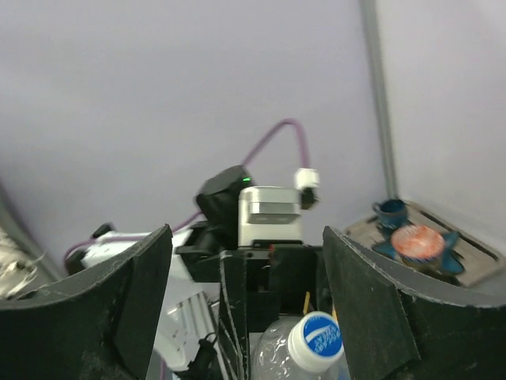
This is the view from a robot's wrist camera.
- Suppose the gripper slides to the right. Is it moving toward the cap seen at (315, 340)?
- yes
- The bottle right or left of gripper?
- right
